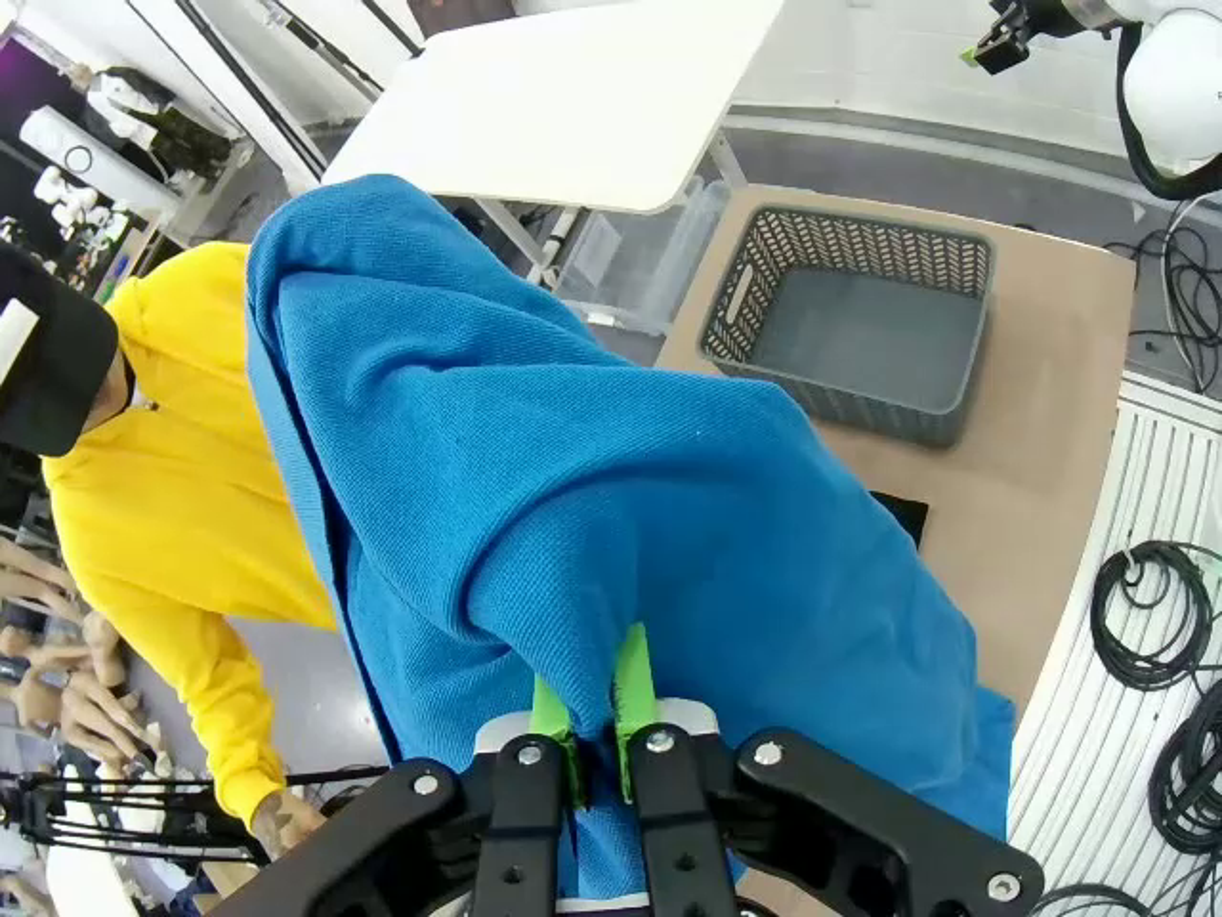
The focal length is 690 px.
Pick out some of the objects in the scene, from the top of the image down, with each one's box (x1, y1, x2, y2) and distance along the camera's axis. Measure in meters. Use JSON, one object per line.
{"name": "white table", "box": [325, 0, 783, 264], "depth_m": 1.208}
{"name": "clear plastic bin", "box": [556, 176, 729, 334], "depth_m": 2.182}
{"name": "gray plastic basket", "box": [701, 208, 993, 445], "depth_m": 0.806}
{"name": "black cable coil", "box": [1090, 541, 1222, 692], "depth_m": 0.605}

